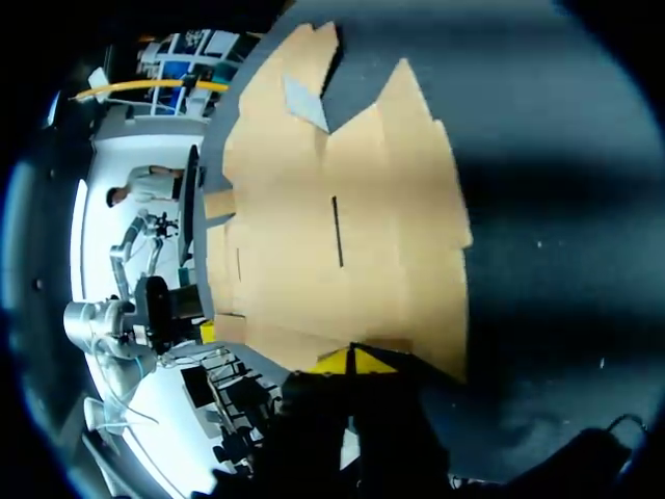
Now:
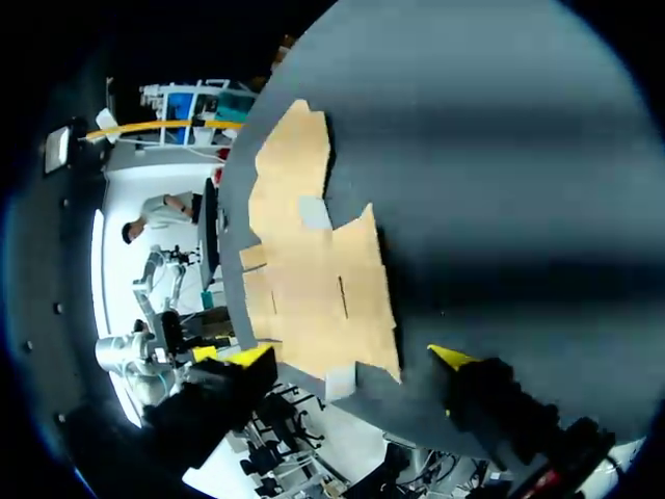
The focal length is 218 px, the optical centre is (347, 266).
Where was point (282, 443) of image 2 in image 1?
[255, 430]
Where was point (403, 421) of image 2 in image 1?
hidden
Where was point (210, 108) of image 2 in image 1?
[205, 78]
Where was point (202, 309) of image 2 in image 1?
[178, 286]
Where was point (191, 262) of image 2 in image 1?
[169, 235]
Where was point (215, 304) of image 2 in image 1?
[191, 281]
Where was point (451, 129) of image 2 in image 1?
[505, 22]
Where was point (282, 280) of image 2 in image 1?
[249, 228]
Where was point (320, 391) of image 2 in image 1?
hidden
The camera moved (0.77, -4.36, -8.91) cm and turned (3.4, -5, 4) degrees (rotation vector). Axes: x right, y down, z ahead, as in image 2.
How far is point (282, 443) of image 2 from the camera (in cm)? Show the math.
In image 1: (255, 430)
Lens distortion: too large to triangulate
Depth: about 187.8 cm
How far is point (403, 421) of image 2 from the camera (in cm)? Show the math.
In image 1: hidden, so can't triangulate
Depth: about 17.7 cm
